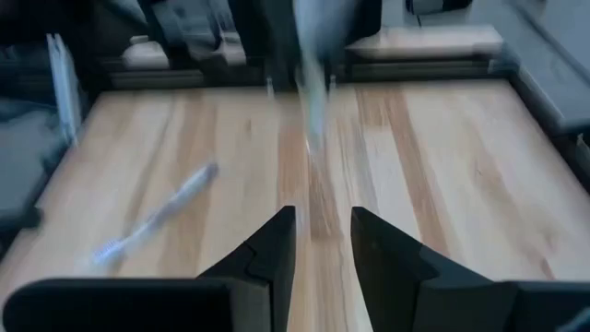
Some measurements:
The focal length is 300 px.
Question: State the distance between the gripper fingertips and the toothbrush near (117, 247).
Answer: Approx. 33.4 cm

